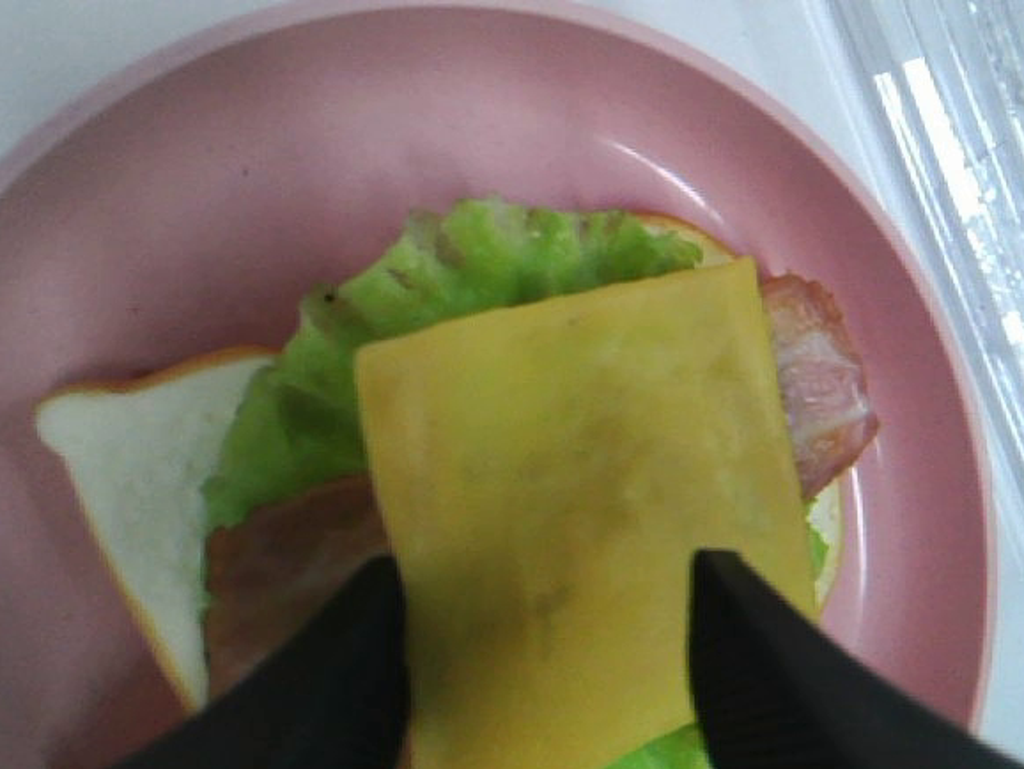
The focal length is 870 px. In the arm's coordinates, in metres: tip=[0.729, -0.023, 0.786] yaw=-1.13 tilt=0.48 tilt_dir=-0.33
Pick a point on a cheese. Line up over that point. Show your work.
Cheese: pixel (569, 530)
Spot straight below the gripper: (531, 605)
Offset right in the picture ≈ 0.006 m
Offset up in the picture ≈ 0.010 m
Picture right, in the arm's axes = (cos(yaw), sin(yaw)) = (cos(-1.13), sin(-1.13)) = (0.427, -0.904)
Picture up, in the arm's axes = (-sin(yaw), cos(yaw)) = (0.904, 0.427)
Move = offset right × picture right + offset up × picture up = 0.006 × (0.427, -0.904) + 0.010 × (0.904, 0.427) = (0.012, -0.001) m
Target = tip + move = (0.729, -0.023) + (0.012, -0.001) = (0.741, -0.024) m
Distance to move = √(0.012² + (-0.001)²) = 0.012 m
Lined up before moving (within 0.02 m)? 0.012 < 0.02, so yes
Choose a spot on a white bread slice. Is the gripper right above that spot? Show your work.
White bread slice: pixel (126, 443)
Spot straight below the gripper: (531, 605)
Offset right in the picture ≈ -0.055 m
Offset up in the picture ≈ 0.022 m
Picture right, in the arm's axes = (cos(yaw), sin(yaw)) = (cos(-1.13), sin(-1.13)) = (0.427, -0.904)
Picture up, in the arm's axes = (-sin(yaw), cos(yaw)) = (0.904, 0.427)
Move = offset right × picture right + offset up × picture up = -0.055 × (0.427, -0.904) + 0.022 × (0.904, 0.427) = (-0.004, 0.059) m
Target = tip + move = (0.729, -0.023) + (-0.004, 0.059) = (0.725, 0.036) m
Distance to move = √((-0.004)² + 0.059²) = 0.059 m
Lined up (within 0.02 m)? 0.059 ≥ 0.02, so no
